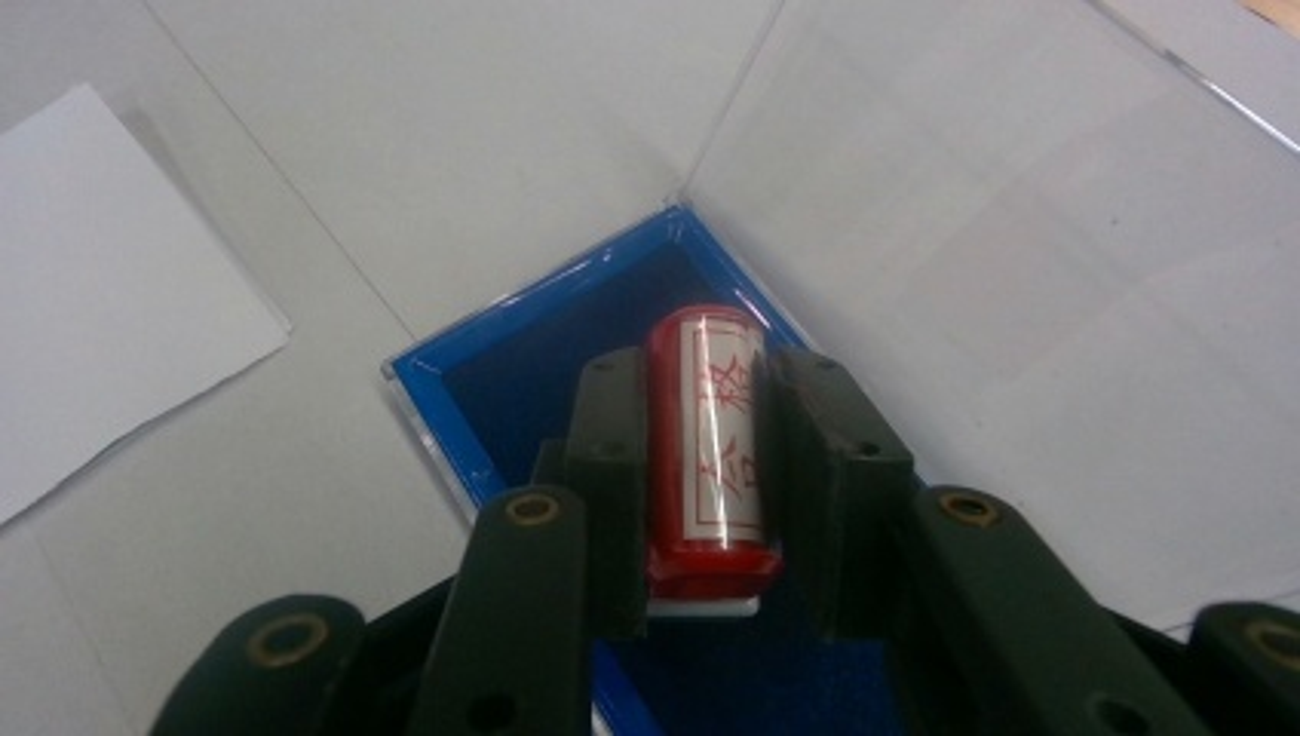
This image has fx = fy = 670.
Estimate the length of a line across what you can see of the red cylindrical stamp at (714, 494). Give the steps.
Real size ≈ 4.1 cm
Opposite edges: (714, 308), (714, 599)
Size in the image = 599 - 308 = 291 px
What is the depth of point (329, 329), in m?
0.171
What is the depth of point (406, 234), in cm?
18.4
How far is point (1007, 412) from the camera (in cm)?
17.0
